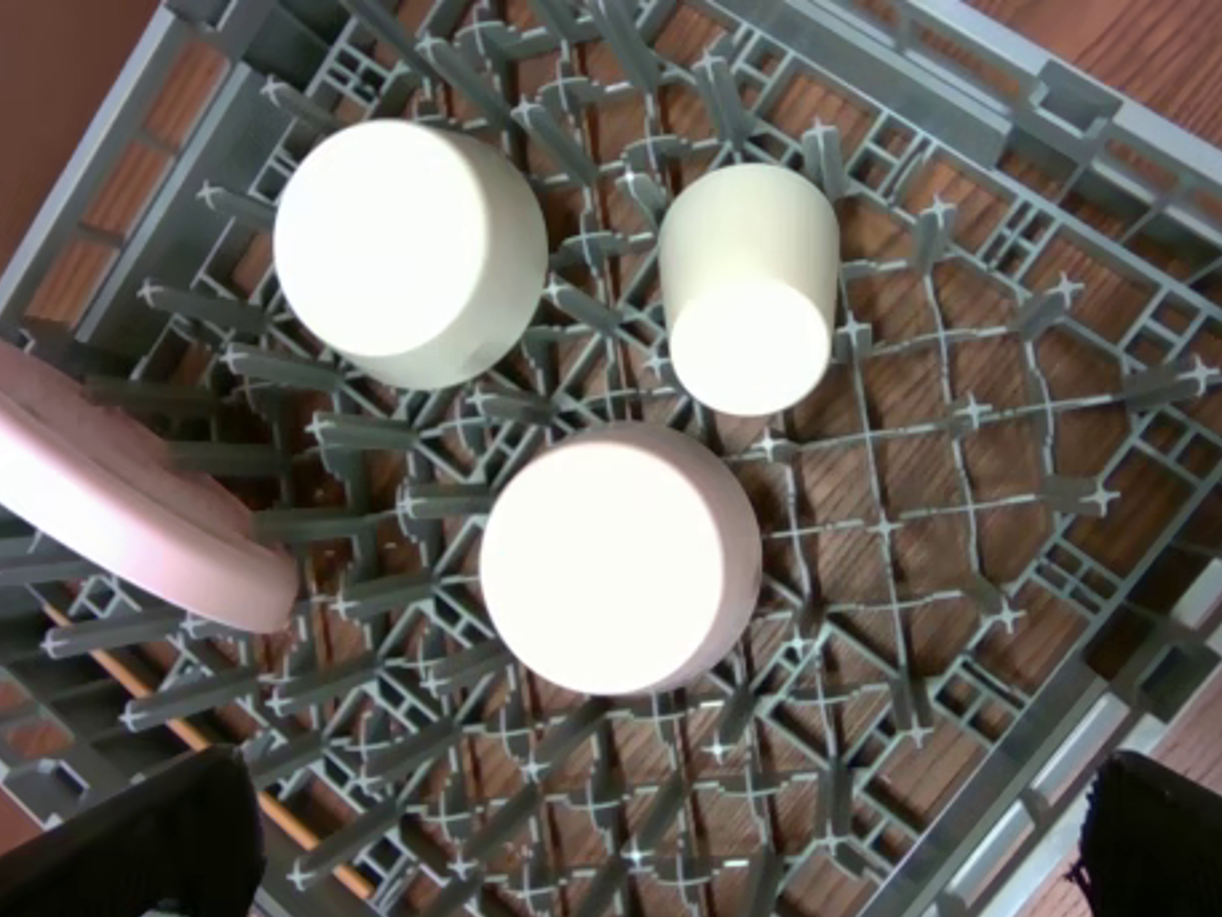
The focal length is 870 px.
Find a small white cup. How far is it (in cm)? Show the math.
Location: (413, 225)
Opposite edges: (298, 172), (527, 325)
Size in pixels = √((527 - 298)² + (325 - 172)²) = 275 px
Real size ≈ 11.3 cm
Depth = focal length × real size / size in pixels = 870 × 11.3 / 275 = 35.7 cm
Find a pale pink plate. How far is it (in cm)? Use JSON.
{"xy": [62, 455], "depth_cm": 27.6}
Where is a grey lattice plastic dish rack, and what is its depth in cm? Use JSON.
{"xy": [1132, 538], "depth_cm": 37.2}
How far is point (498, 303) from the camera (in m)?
0.37
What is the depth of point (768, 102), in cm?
40.5
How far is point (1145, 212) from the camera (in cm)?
33.5
